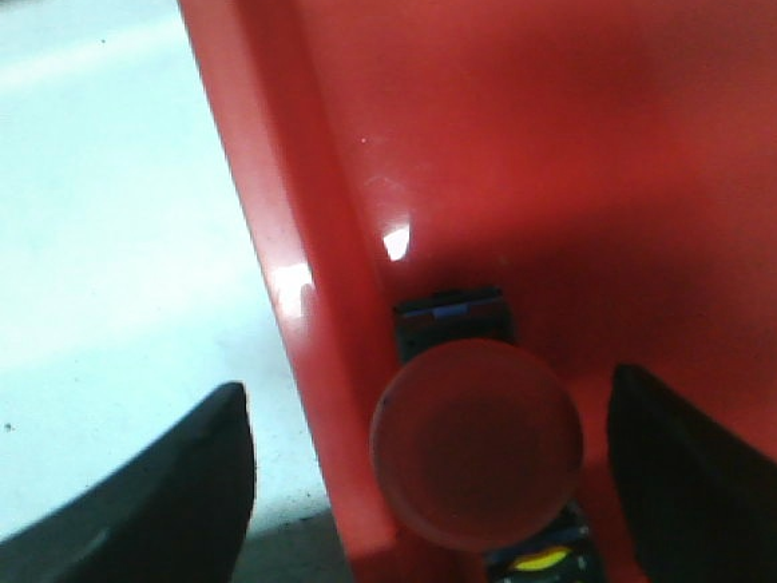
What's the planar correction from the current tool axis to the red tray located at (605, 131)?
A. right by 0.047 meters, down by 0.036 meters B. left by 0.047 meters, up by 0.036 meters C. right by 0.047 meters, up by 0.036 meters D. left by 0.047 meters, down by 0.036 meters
C
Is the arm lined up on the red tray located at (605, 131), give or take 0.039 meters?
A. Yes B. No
B
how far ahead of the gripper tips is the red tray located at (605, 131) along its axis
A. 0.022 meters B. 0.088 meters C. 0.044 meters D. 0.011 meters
B
